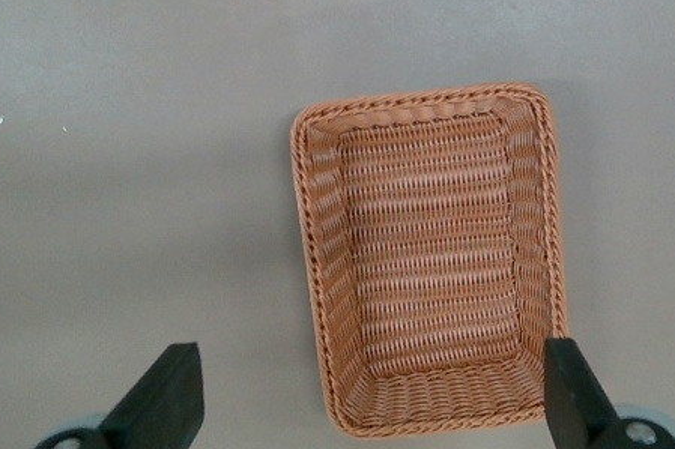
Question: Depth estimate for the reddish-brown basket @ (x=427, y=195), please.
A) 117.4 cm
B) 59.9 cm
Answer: B) 59.9 cm

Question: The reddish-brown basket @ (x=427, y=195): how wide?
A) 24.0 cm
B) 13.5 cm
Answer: A) 24.0 cm

